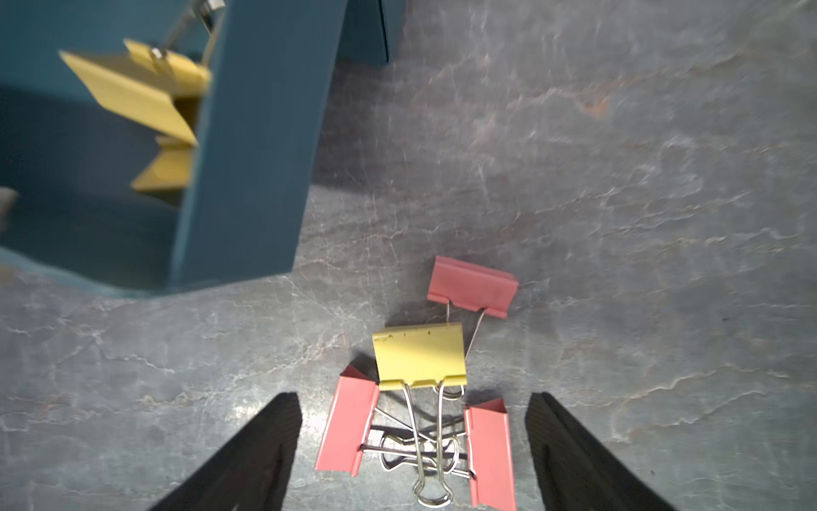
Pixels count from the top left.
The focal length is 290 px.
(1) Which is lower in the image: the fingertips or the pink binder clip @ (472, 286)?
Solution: the fingertips
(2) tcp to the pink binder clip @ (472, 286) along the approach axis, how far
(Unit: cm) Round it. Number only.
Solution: 8
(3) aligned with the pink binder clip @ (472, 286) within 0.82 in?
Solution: no
